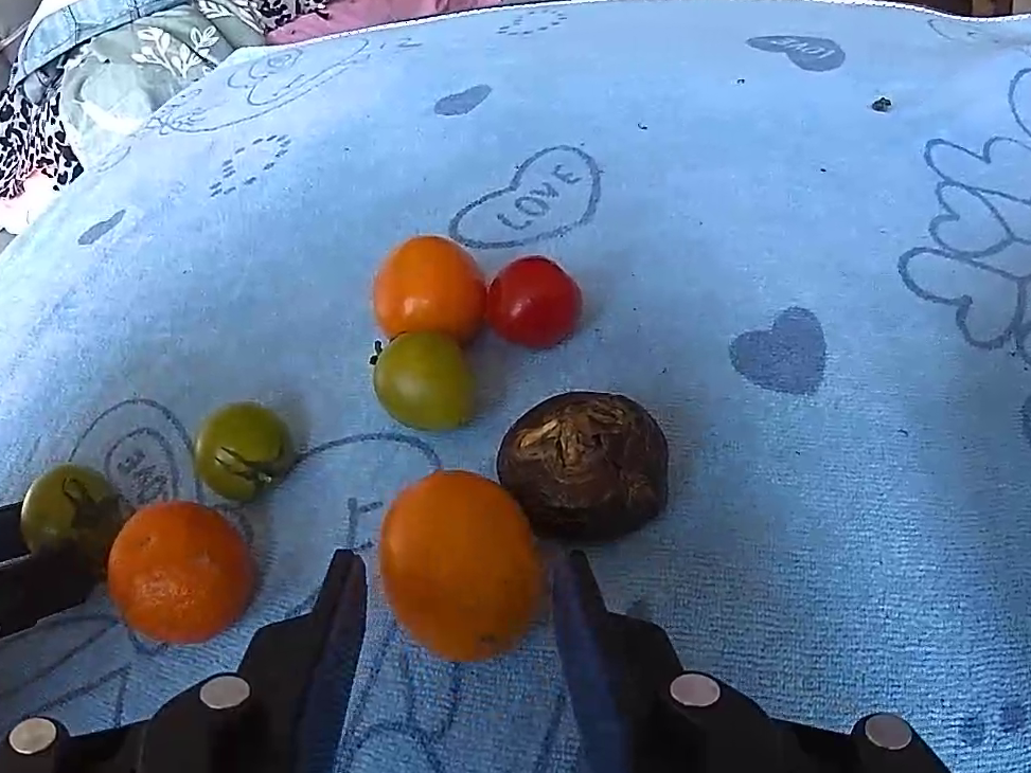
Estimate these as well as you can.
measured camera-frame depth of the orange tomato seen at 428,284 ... 0.195m.
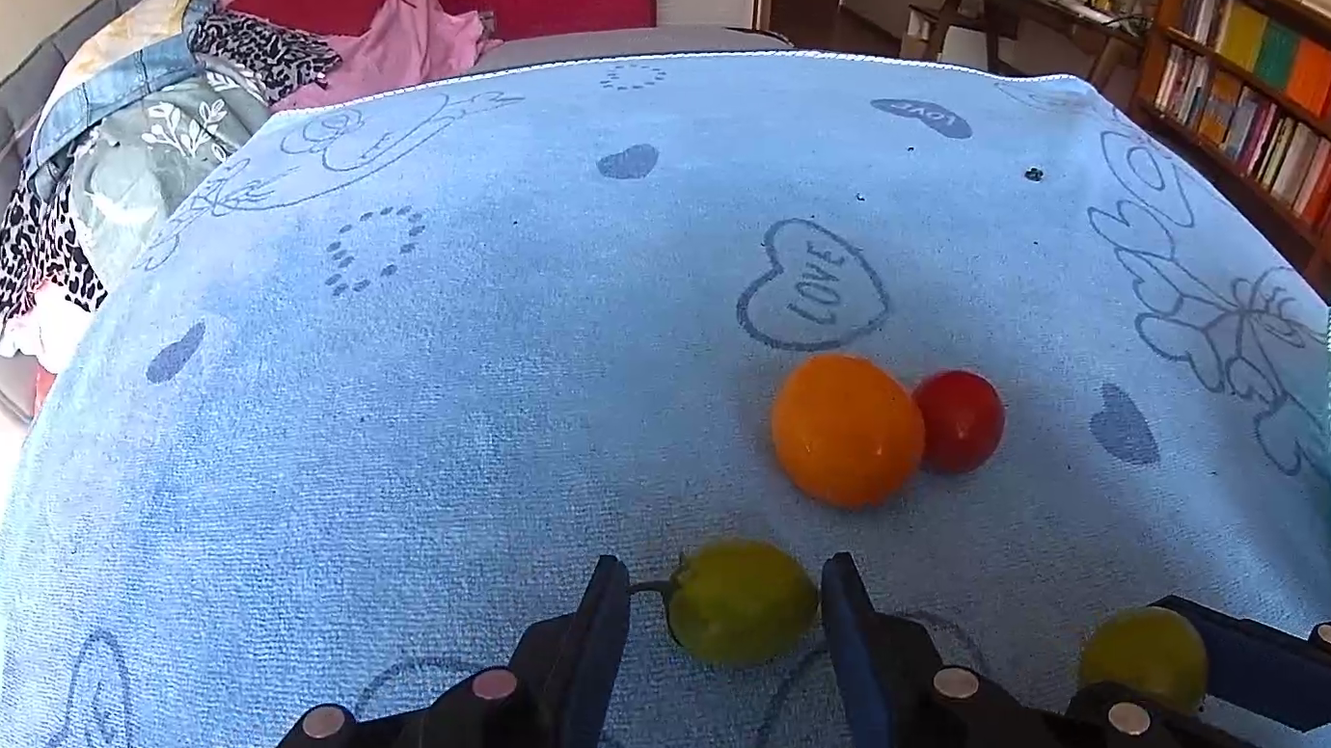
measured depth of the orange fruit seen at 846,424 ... 0.139m.
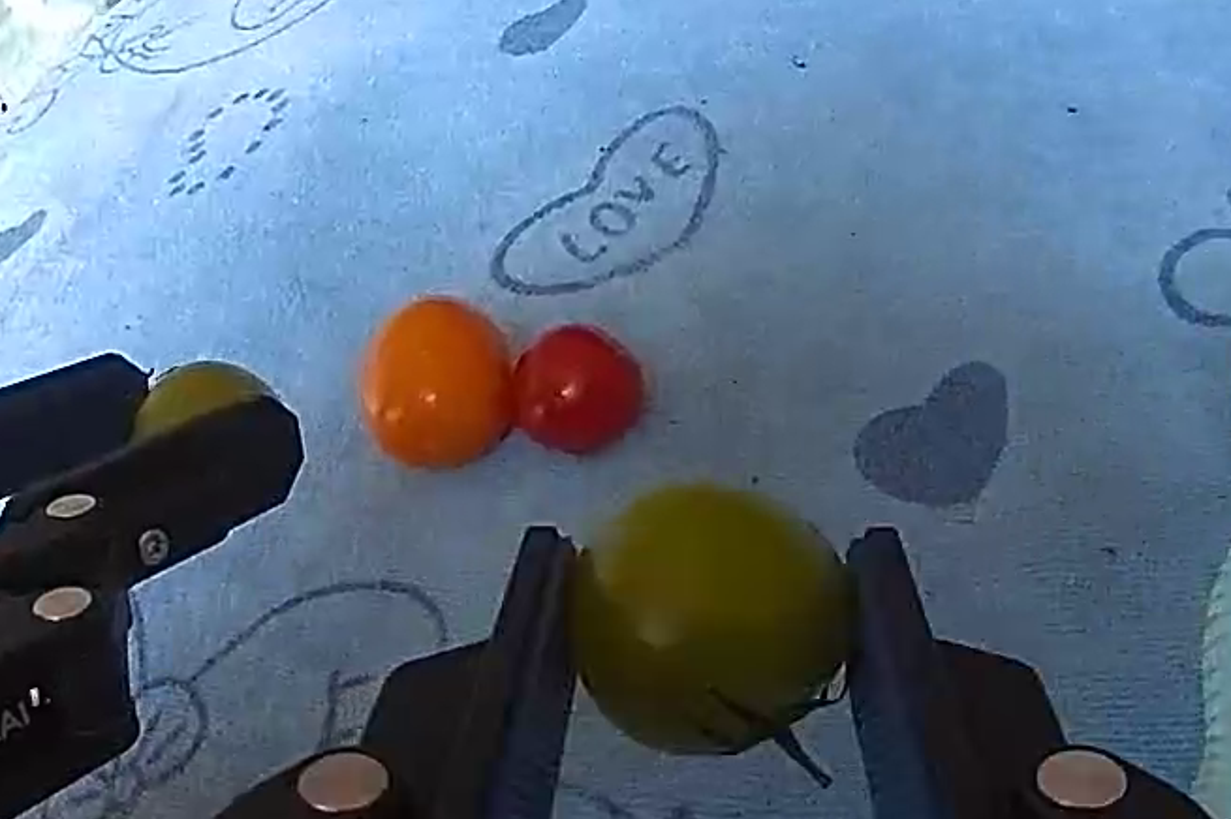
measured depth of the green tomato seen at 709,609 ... 0.108m.
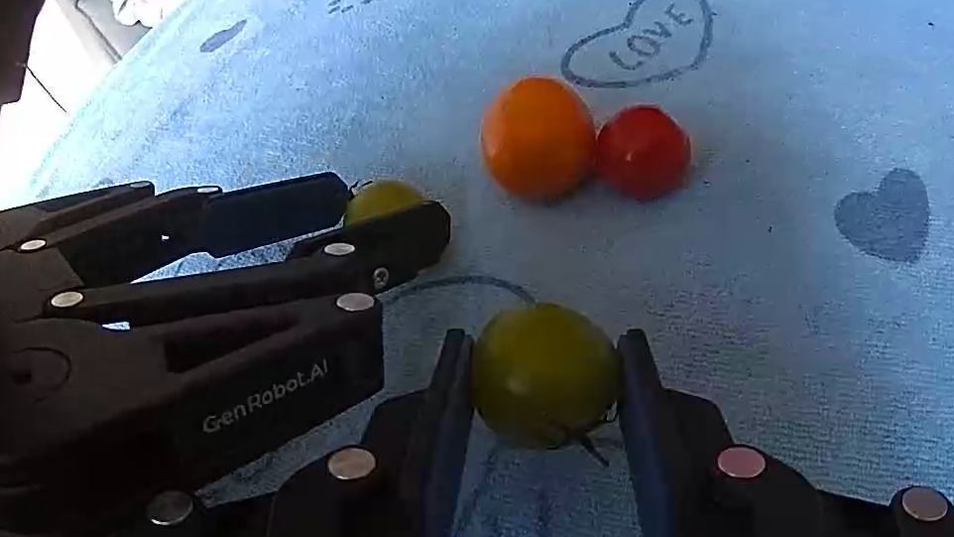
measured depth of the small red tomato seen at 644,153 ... 0.175m.
